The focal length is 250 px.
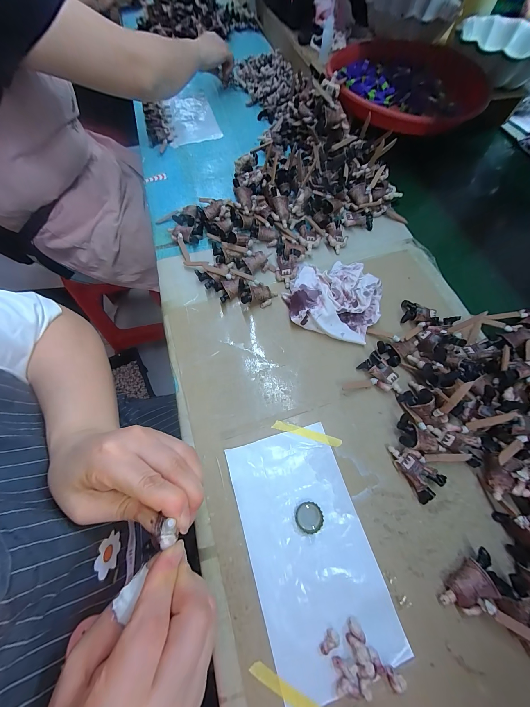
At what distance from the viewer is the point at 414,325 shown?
364 mm

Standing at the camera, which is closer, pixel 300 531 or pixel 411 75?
pixel 300 531

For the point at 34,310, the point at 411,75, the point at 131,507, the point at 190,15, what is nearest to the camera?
the point at 131,507

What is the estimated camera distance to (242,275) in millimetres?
376

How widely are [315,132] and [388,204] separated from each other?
18.8 centimetres

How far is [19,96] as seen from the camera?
1.508 ft

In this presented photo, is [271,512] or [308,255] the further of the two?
[308,255]

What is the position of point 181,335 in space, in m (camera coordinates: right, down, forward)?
(-0.119, -0.025, 0.356)

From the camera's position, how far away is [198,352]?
1.139 ft

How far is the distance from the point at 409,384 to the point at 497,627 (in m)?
0.237

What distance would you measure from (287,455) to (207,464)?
0.308ft

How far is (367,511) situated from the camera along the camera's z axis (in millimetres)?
273

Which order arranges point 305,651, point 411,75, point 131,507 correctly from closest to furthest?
1. point 131,507
2. point 305,651
3. point 411,75

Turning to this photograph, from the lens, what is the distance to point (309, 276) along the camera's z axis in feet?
1.186

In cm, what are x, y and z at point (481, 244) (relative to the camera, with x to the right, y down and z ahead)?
(93.7, -47.2, 108.7)

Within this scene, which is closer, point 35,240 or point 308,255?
point 308,255

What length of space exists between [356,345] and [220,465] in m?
0.238

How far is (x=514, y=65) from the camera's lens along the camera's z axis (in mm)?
472

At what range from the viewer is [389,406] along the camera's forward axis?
321 mm

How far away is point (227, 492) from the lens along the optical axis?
28.2 centimetres

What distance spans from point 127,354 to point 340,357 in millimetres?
1012

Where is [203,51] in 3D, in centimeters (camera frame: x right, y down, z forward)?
(-13.3, -65.8, 54.8)

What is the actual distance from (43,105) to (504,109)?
942mm
